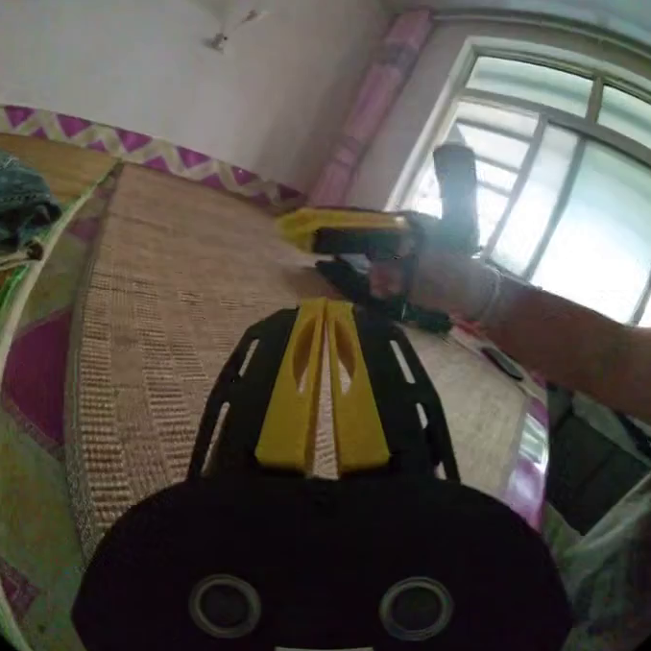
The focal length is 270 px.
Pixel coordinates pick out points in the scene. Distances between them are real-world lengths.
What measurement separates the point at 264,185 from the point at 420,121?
4.428ft

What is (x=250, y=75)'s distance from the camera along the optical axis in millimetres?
1361

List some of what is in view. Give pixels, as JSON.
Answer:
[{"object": "forearm", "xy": [576, 352]}]

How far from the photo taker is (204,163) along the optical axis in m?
1.61

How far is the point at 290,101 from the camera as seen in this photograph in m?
1.65

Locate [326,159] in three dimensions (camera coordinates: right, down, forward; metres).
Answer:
(0.007, -1.490, 2.155)

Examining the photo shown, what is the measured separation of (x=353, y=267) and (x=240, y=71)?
5.897ft

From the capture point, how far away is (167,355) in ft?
0.92

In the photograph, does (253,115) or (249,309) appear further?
(253,115)

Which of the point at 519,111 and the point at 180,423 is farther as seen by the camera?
the point at 519,111

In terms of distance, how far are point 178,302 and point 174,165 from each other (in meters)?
1.74

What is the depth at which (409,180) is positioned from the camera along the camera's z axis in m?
1.80

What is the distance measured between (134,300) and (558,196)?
6.697 feet

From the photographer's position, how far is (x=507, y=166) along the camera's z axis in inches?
54.37

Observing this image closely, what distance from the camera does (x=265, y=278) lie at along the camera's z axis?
62.8 centimetres

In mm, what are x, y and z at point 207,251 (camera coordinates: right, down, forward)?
(-290, -177, 609)

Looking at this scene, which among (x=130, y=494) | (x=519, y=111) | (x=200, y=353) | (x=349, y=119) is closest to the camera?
(x=130, y=494)

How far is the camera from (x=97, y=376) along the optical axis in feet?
0.67
